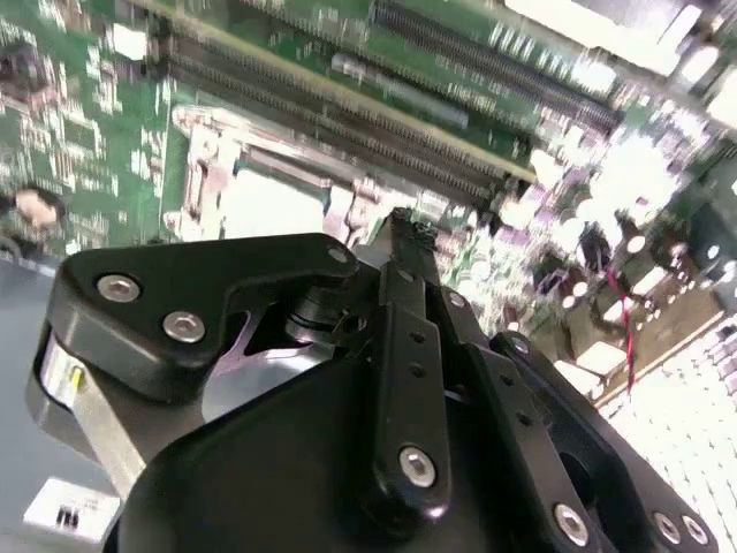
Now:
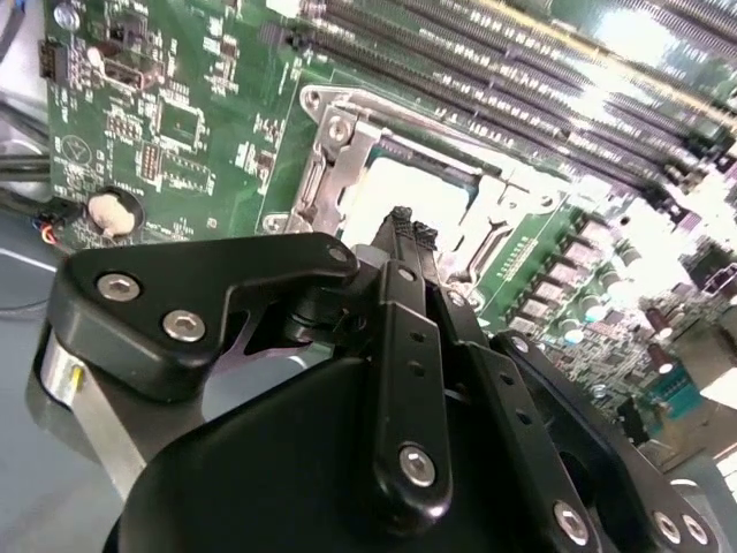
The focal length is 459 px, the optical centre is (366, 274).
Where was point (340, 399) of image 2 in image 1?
on the gripper
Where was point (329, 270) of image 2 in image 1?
on the gripper
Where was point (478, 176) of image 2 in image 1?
[328, 188]
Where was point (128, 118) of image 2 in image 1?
[37, 127]
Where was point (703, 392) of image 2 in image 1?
hidden
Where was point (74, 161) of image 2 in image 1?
[2, 163]
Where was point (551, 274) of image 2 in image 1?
hidden
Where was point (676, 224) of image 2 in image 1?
[492, 237]
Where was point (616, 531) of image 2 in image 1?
on the gripper
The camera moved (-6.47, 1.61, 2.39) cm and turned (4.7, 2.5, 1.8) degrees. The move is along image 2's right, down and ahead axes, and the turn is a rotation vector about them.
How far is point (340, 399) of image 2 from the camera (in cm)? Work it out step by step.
In image 1: it moves with the camera, so can't triangulate
Depth by eye: about 7.8 cm
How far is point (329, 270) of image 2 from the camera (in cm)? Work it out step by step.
In image 1: it moves with the camera, so can't triangulate
Depth by eye: about 10.5 cm
